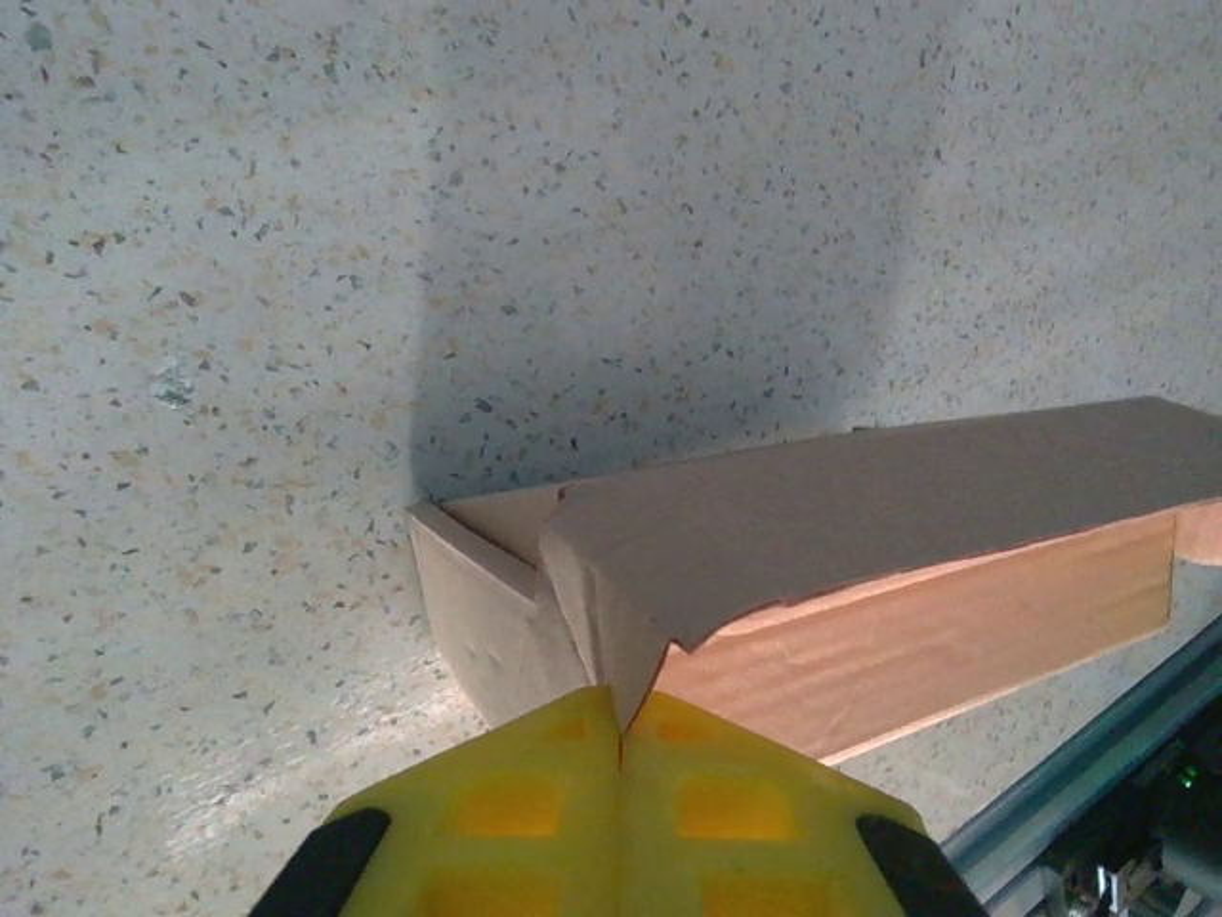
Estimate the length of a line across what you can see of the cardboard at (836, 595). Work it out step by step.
True span ≈ 5.5 cm
Opposite edges: (810, 439), (862, 742)
Apparent span = √((862 - 810)² + (742 - 439)²) = 307 px
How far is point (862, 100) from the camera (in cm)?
24.5
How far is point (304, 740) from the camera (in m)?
0.19
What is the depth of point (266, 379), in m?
0.17
